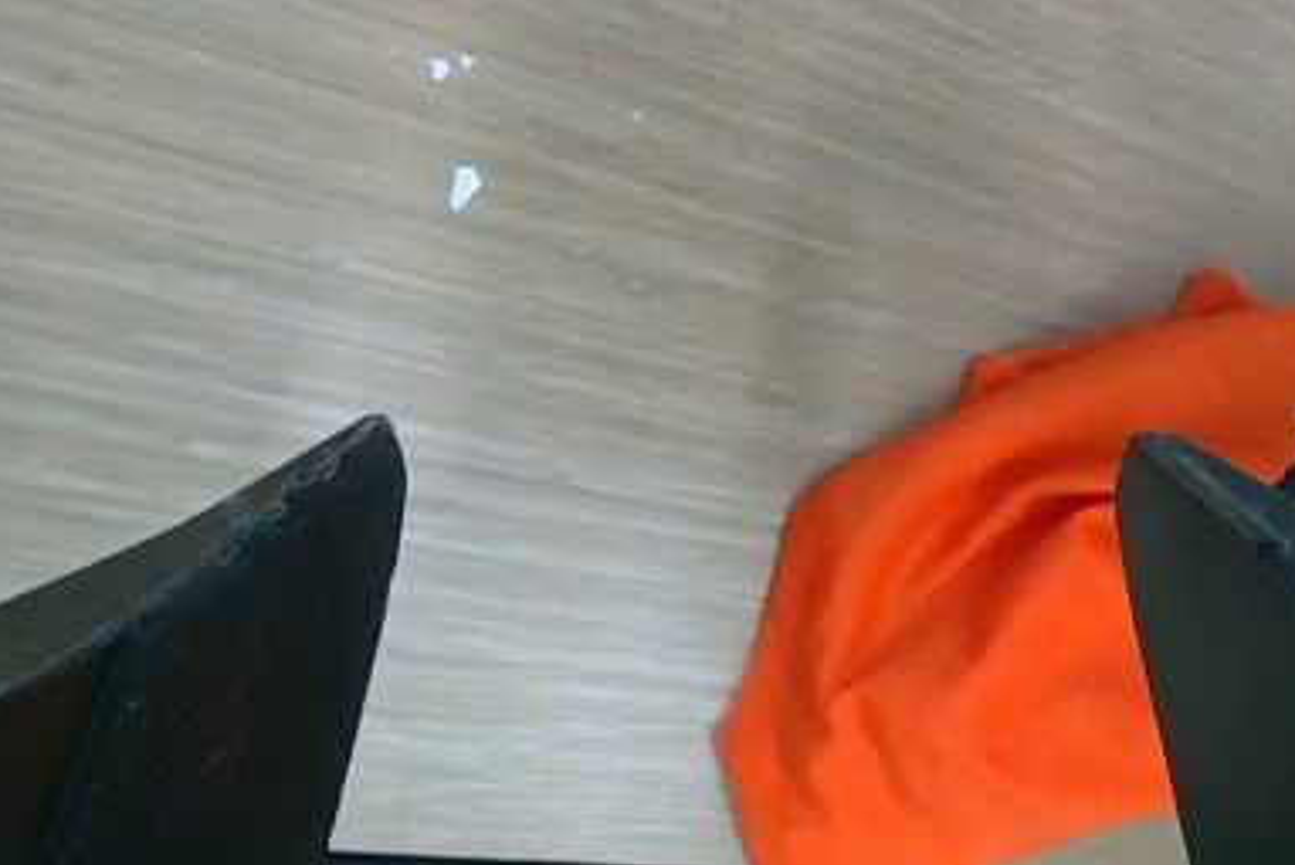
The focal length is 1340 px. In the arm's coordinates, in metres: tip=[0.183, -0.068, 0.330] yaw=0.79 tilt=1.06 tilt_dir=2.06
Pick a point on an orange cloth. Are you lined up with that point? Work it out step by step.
Orange cloth: at (937, 720)
Going straight down, the gripper lands at: (309, 454)
Gap right in the image ≈ 0.219 m
Gap up in the image ≈ -0.099 m
Image right, in the arm's axes = (cos(yaw), sin(yaw)) = (cos(0.79), sin(0.79)) = (0.704, 0.710)
Image up, in the arm's axes = (-sin(yaw), cos(yaw)) = (-0.710, 0.704)
Move = gap right × image right + gap up × image up = 0.219 × (0.704, 0.710) + (-0.099) × (-0.710, 0.704) = (0.224, 0.086) m
New position = tip + move = (0.183, -0.068) + (0.224, 0.086) = (0.407, 0.018) m
Distance to move = √(0.224² + 0.086²) = 0.240 m
Lined up (within 0.02 m)? 0.240 ≥ 0.02, so no
